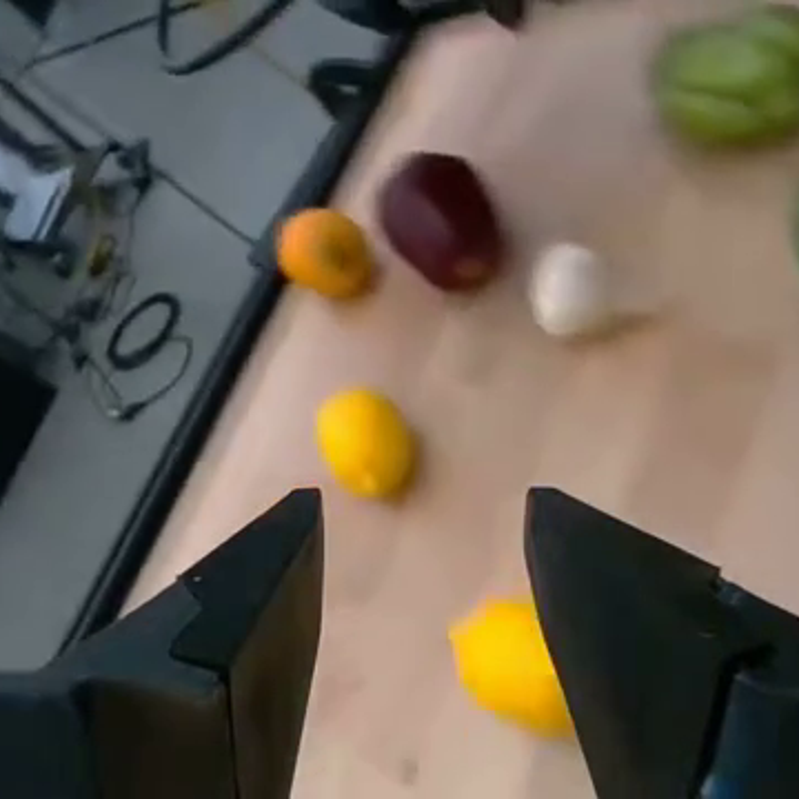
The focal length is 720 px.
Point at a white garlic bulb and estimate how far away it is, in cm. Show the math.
Location: (571, 302)
Edge pixels: (559, 242), (578, 333)
Size in pixels = √((578 - 559)² + (333 - 242)²) = 93 px
Real size ≈ 4.8 cm
Depth = focal length × real size / size in pixels = 720 × 4.8 / 93 = 37.2 cm
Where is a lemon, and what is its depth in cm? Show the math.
Location: (498, 644)
Edge pixels: (484, 604), (524, 726)
Size in pixels = √((524 - 484)² + (726 - 604)²) = 128 px
Real size ≈ 5.0 cm
Depth = focal length × real size / size in pixels = 720 × 5.0 / 128 = 28.1 cm
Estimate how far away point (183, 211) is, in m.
2.699
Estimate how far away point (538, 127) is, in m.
0.487
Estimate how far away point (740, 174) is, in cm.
38.2
